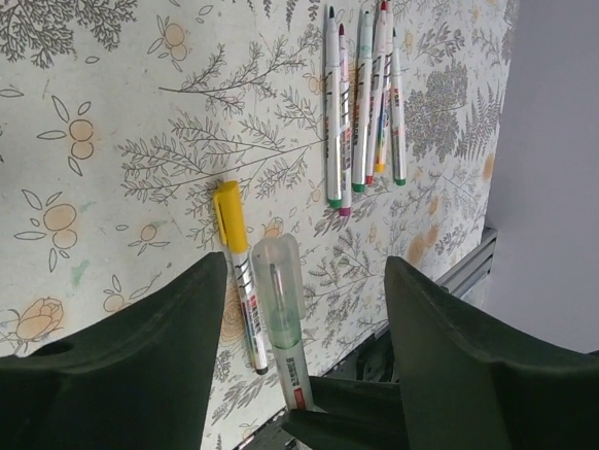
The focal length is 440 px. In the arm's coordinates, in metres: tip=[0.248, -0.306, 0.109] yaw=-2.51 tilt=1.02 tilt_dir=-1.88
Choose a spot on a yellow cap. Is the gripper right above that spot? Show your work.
Yellow cap: at (228, 205)
Spot straight below the gripper: (138, 202)
Gap right in the image ≈ 0.046 m
Gap up in the image ≈ -0.013 m
Image right, in the arm's axes = (cos(yaw), sin(yaw)) = (cos(-2.51), sin(-2.51)) = (-0.807, -0.590)
Image up, in the arm's axes = (-sin(yaw), cos(yaw)) = (0.590, -0.807)
Move = gap right · image right + gap up · image up = 0.046 · (-0.807, -0.590) + (-0.013) · (0.590, -0.807) = (-0.045, -0.017) m
New position = tip + move = (0.248, -0.306) + (-0.045, -0.017) = (0.203, -0.323) m
Length of the move = √((-0.045)² + (-0.017)²) = 0.048 m
Lined up (within 0.02 m)? 0.048 ≥ 0.02, so no
